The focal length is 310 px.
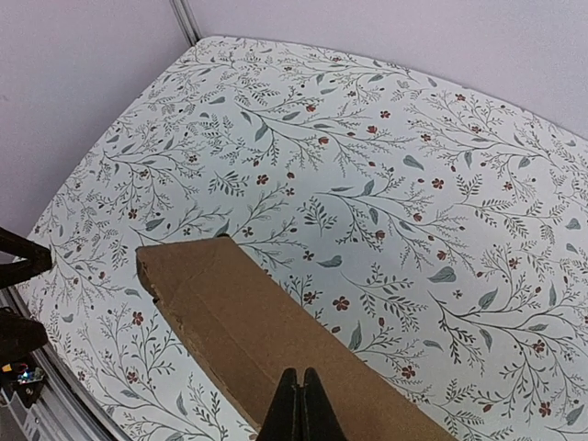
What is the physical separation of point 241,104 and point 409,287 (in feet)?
1.296

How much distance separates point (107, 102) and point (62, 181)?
0.649 ft

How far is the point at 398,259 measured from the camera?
1.126ft

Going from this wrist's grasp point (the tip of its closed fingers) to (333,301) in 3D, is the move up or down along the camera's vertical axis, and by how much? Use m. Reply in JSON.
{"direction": "down", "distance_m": 0.038}

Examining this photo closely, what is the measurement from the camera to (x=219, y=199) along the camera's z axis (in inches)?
16.55

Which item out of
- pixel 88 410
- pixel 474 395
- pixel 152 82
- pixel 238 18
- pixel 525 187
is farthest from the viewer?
pixel 152 82

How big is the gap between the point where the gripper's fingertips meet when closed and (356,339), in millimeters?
237

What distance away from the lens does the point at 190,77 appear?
585mm

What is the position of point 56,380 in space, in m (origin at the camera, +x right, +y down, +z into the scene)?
(-0.347, 0.236, 0.321)

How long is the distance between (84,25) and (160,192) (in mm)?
403

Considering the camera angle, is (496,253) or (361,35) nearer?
(496,253)

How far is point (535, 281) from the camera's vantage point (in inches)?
11.71

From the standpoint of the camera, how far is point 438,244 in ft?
1.125

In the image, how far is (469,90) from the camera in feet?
1.494

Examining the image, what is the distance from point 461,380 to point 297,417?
0.949 ft

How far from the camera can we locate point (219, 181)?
1.429 ft

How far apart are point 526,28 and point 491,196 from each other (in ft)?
0.884

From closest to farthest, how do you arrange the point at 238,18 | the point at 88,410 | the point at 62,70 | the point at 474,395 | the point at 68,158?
the point at 474,395, the point at 88,410, the point at 62,70, the point at 68,158, the point at 238,18

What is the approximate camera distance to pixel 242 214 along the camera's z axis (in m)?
0.404

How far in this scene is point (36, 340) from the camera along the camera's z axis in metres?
0.102

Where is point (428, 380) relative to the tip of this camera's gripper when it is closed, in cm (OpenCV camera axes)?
(13.6, 11.5, 18.1)

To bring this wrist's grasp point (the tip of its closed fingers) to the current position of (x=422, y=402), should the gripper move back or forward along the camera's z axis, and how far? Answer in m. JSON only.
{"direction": "forward", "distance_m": 0.172}

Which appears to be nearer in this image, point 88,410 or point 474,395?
point 474,395

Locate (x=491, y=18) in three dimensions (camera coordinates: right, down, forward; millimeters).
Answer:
(296, -301, 340)

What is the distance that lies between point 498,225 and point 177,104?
1.874 feet

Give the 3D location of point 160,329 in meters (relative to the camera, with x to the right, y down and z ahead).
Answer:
(-0.165, 0.135, 0.344)

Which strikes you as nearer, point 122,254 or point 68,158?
point 122,254
